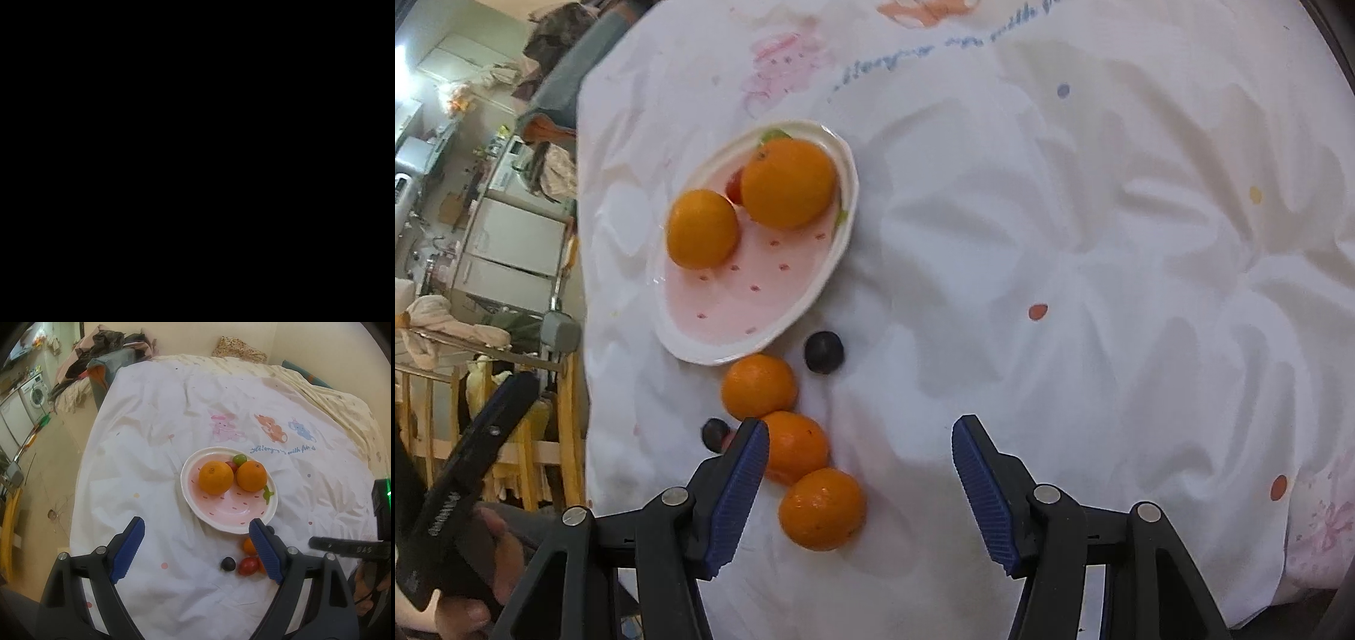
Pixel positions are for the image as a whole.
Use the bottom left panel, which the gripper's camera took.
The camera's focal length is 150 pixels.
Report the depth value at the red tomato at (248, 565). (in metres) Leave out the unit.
0.193
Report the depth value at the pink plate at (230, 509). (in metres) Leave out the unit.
0.271
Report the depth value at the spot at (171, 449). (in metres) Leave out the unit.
0.322
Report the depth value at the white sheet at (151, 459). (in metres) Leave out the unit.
0.297
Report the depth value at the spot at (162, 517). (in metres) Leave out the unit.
0.234
